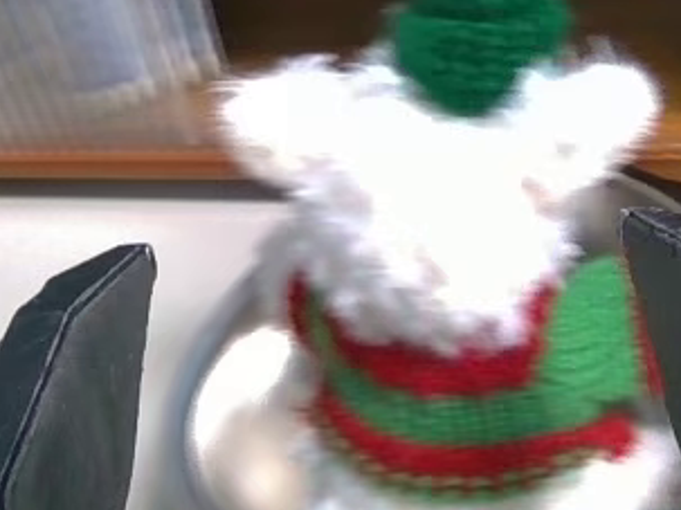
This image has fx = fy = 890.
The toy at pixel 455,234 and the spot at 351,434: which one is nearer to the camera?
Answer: the toy at pixel 455,234
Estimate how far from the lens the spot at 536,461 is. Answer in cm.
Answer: 18.3cm
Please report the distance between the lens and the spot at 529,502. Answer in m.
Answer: 0.184m
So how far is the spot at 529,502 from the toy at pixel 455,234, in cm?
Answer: 5.9cm
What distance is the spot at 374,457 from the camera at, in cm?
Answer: 19.3cm
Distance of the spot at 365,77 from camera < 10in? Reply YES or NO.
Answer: YES
